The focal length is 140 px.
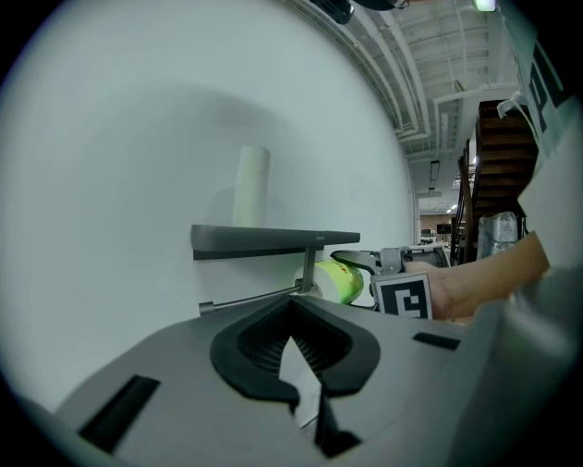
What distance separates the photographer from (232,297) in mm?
205

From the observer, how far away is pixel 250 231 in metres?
0.121

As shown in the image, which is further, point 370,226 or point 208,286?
point 370,226

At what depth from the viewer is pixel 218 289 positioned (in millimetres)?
191

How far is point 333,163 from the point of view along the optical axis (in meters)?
0.362

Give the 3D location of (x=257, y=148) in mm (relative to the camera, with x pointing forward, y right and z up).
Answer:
(147, -40, 101)

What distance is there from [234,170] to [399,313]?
283 mm

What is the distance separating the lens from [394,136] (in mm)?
1259

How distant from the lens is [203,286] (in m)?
0.177

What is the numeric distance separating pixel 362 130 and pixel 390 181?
48.2 cm

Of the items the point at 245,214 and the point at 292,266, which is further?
the point at 292,266

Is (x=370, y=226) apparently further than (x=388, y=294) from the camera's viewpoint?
Yes

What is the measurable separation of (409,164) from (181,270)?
3.509 m

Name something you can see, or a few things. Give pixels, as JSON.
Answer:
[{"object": "thin bar", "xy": [248, 301]}]

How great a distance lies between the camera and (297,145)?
0.906 ft

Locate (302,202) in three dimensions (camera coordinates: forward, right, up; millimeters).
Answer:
(292, 24, 65)

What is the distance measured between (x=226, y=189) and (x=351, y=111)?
25.89 inches

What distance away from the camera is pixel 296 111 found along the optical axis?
26.8cm
